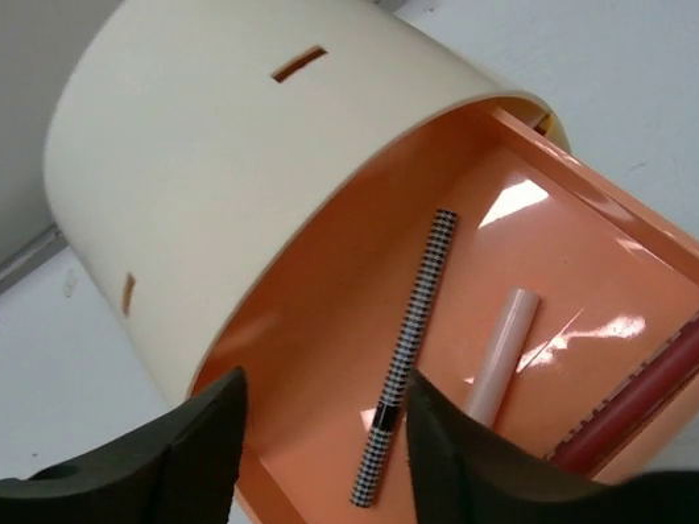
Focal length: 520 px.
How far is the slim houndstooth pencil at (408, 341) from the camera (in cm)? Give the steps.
Actual size ~ 13.0 cm
Edge pixels: (359, 506), (448, 210)
Size in the image = sqrt((448 - 359)**2 + (506 - 210)**2) = 309 px
Distance from the camera = focal length * actual size / size in the image = 520 * 13.0 / 309 = 21.9 cm
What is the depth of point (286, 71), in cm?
19.0
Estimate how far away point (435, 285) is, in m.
0.217
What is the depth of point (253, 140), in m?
0.180
